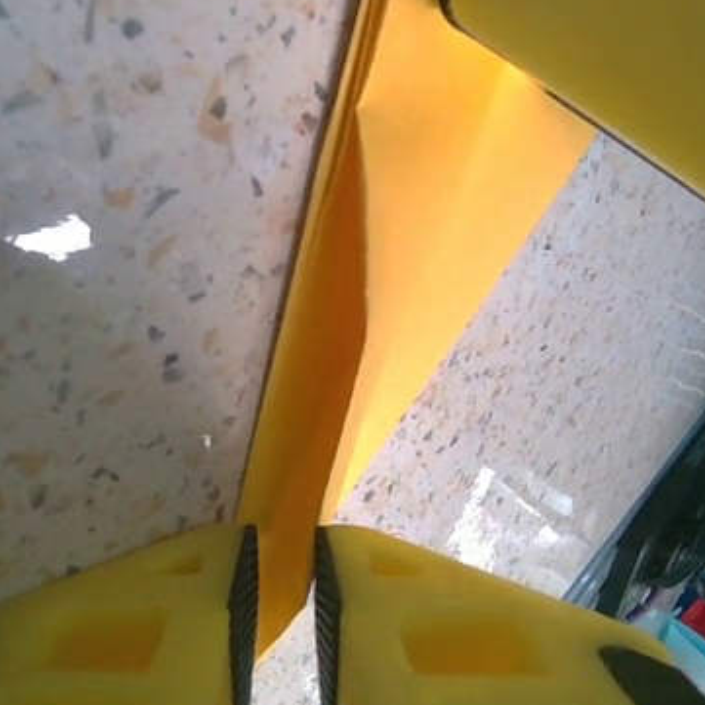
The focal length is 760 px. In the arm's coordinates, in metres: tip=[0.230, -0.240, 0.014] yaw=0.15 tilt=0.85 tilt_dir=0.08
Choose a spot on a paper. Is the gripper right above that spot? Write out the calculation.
Paper: pixel (432, 206)
Spot straight below the gripper: (258, 539)
Gap right in the image ≈ 0.035 m
Gap up in the image ≈ 0.034 m
Image right, in the arm's axes = (cos(yaw), sin(yaw)) = (cos(0.15), sin(0.15)) = (0.989, 0.149)
Image up, in the arm's axes = (-sin(yaw), cos(yaw)) = (-0.149, 0.989)
Move = gap right × image right + gap up × image up = 0.035 × (0.989, 0.149) + 0.034 × (-0.149, 0.989) = (0.030, 0.039) m
Target = tip + move = (0.230, -0.240) + (0.030, 0.039) = (0.260, -0.201) m
Length of the move = √(0.030² + 0.039²) = 0.049 m
Lined up (within 0.02 m)? 0.049 ≥ 0.02, so no
